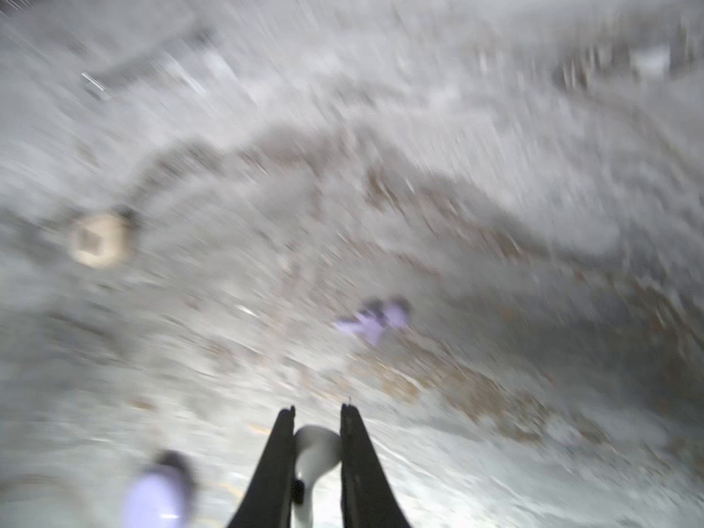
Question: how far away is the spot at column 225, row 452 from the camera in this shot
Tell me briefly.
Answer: 8.5 inches or so.

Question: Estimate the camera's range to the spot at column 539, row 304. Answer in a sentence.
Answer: That's 8.0 inches.

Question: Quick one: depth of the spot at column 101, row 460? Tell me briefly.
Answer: About 9.1 inches.

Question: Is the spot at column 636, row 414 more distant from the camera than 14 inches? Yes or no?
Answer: no

